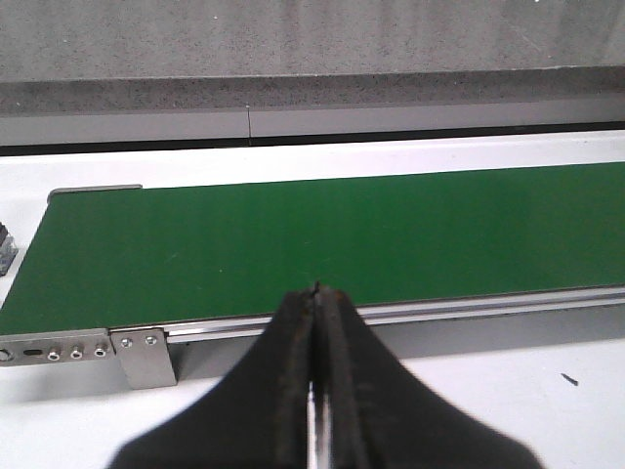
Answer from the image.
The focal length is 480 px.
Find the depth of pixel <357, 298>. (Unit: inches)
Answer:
13.4 inches
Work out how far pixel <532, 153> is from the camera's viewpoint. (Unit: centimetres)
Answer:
60.7 centimetres
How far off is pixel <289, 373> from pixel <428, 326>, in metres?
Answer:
0.351 metres
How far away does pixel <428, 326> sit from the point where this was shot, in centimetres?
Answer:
40.7 centimetres
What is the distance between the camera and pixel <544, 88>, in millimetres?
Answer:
599 millimetres
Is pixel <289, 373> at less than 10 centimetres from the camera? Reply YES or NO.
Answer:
YES
